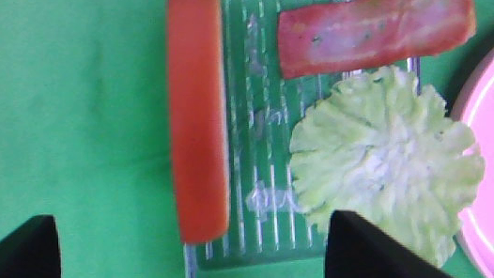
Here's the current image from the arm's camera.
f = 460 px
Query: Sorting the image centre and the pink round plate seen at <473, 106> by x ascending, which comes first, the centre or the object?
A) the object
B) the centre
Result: B
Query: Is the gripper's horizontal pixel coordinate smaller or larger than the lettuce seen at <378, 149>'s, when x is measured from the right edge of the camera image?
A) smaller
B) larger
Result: B
